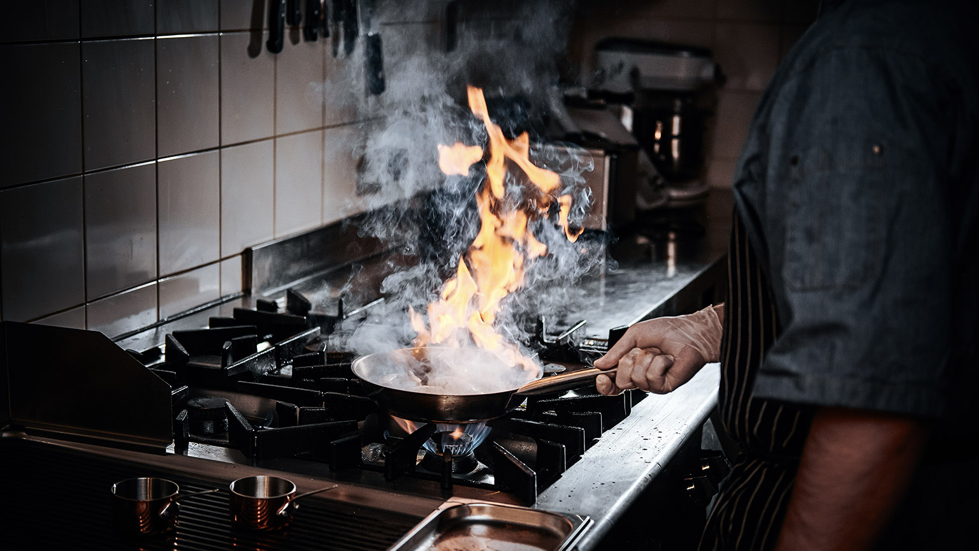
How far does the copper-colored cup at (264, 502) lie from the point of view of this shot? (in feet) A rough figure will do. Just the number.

6

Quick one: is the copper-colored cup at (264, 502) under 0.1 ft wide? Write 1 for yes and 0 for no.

0

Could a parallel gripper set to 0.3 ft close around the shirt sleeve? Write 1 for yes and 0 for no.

0

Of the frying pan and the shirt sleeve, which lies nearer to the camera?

shirt sleeve

